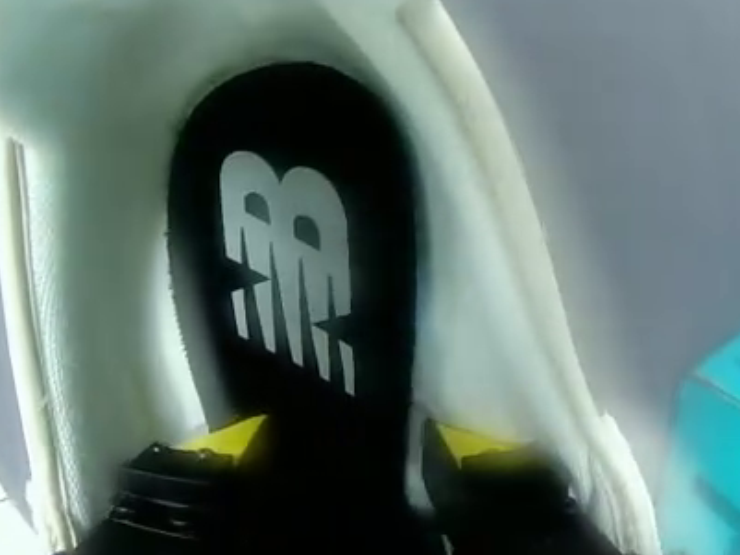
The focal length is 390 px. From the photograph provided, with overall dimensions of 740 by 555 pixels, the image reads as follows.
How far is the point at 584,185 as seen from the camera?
12.5cm

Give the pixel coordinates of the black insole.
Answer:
[292, 288]

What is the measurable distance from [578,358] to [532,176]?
0.073m

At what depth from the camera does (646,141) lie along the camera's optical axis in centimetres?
12.4

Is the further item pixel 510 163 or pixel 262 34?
pixel 510 163

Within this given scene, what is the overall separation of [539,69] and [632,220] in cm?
6.8

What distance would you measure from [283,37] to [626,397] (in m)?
0.189

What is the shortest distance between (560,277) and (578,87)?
0.238 feet

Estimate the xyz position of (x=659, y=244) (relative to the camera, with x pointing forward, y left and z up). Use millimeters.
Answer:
(131, -123, 14)

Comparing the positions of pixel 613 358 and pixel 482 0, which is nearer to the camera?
pixel 482 0

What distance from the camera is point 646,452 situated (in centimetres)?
15.0

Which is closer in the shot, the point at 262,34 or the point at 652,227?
the point at 262,34

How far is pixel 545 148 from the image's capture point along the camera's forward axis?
0.122 metres

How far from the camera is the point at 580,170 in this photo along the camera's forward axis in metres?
0.124

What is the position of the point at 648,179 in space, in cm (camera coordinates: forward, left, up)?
(12.6, -11.5, 3.9)

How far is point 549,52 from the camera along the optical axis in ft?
0.380

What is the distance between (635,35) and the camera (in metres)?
0.116

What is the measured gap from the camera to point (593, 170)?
0.124m
